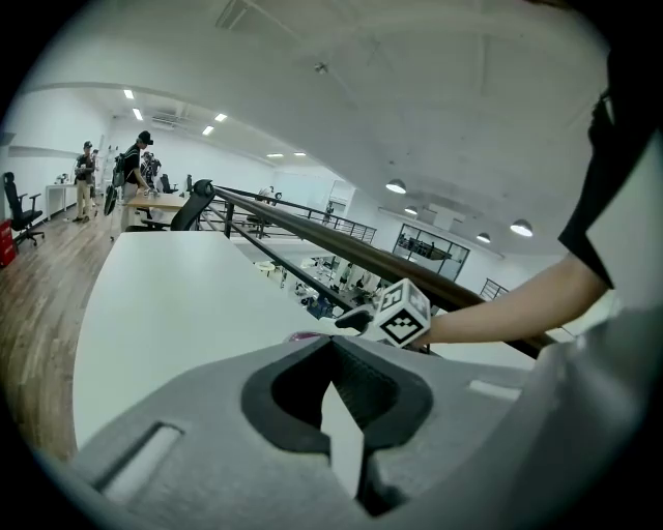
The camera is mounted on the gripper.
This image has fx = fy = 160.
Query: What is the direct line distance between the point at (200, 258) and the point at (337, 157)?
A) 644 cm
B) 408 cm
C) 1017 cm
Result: B
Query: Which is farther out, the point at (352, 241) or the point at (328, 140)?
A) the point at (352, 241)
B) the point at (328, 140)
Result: B
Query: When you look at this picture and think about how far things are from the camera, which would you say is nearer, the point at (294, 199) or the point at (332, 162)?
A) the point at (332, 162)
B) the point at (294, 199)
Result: A
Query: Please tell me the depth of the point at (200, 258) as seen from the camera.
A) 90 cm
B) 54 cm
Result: B
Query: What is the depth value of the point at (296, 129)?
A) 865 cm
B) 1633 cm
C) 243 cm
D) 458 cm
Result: C
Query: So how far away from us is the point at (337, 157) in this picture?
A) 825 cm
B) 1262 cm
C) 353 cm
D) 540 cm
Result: C
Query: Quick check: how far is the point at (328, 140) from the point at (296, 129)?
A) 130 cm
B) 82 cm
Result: B
